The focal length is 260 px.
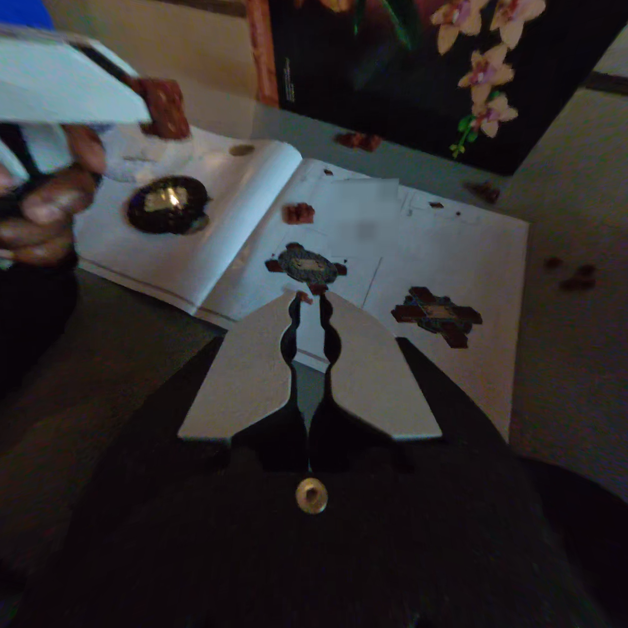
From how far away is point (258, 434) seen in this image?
0.218ft

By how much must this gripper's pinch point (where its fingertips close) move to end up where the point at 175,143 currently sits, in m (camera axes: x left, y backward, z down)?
(0.133, -0.112, -0.155)

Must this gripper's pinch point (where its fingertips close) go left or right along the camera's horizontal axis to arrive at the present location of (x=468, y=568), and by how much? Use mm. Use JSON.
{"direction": "right", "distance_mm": 26}

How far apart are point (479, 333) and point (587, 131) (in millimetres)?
269

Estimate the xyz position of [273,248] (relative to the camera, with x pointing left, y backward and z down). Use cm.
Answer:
(3.1, -20.0, -5.0)

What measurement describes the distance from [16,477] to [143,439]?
0.482 ft

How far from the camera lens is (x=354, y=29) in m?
0.198

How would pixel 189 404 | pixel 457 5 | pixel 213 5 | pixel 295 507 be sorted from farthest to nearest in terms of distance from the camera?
pixel 213 5
pixel 457 5
pixel 189 404
pixel 295 507

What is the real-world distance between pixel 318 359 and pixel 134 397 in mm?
110

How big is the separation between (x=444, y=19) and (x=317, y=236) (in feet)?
0.525

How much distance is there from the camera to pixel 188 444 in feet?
0.202

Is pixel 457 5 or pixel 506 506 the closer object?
pixel 506 506

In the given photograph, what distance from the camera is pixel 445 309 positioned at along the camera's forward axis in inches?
6.99

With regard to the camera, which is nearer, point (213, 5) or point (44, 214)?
point (44, 214)

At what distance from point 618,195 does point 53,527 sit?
44.4cm

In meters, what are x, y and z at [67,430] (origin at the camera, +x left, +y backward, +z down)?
(0.137, -0.146, 0.065)

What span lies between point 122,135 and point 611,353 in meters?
0.435

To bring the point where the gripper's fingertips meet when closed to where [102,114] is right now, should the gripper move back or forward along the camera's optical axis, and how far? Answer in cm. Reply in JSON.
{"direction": "back", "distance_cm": 6.5}

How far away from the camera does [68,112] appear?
7.5 cm

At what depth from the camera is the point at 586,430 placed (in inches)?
5.72

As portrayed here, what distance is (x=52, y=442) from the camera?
144mm

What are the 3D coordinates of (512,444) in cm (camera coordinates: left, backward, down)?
(-10.8, -14.3, 7.1)

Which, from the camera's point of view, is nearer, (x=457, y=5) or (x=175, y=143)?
(x=457, y=5)

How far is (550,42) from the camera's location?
6.31 inches

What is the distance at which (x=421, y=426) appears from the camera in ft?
0.216

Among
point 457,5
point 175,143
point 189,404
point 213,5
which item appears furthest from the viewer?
point 213,5

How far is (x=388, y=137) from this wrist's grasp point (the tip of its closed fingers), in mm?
203
